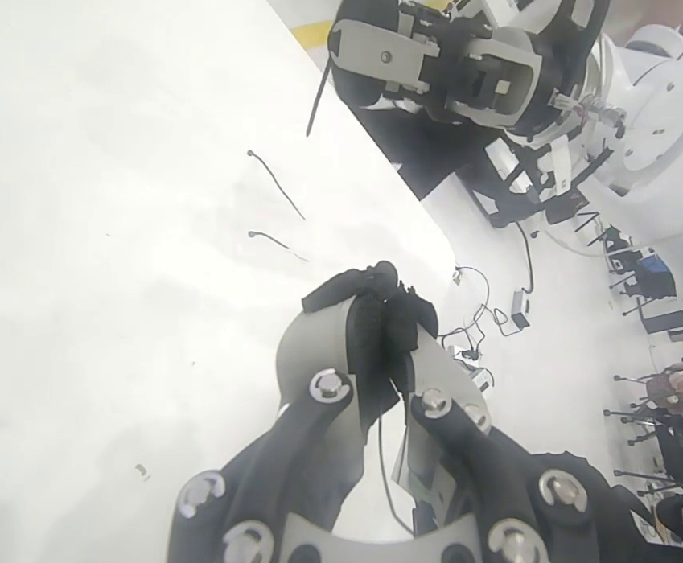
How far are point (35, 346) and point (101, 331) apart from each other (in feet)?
0.11

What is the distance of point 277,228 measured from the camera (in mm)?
403

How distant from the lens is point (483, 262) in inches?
88.40

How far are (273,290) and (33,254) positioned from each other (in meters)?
0.17

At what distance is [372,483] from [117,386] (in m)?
0.25

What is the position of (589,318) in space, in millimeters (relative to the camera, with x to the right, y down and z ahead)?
(2524, 386, 3295)

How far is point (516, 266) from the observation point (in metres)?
2.57

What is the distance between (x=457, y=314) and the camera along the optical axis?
6.051 feet

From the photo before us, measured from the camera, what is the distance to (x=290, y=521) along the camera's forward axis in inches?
2.49

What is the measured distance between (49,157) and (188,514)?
1.041 feet

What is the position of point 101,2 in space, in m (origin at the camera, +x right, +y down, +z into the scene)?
(-0.207, -0.245, 0.374)

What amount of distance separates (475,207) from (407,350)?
2538mm

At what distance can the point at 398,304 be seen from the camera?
0.391ft

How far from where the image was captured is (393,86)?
8.09 inches

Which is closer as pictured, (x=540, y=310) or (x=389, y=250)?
(x=389, y=250)

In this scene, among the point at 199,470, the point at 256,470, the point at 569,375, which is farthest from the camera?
the point at 569,375

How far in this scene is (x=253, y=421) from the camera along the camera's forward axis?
306 millimetres

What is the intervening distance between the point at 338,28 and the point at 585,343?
3.69 m

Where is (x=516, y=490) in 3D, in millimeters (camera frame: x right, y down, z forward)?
(34, 40, 62)

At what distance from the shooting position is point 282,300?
0.37 m

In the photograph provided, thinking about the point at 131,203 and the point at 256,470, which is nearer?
the point at 256,470

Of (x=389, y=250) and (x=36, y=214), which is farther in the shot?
(x=389, y=250)

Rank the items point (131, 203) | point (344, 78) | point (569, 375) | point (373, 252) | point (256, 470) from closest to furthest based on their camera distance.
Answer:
point (256, 470) → point (344, 78) → point (131, 203) → point (373, 252) → point (569, 375)
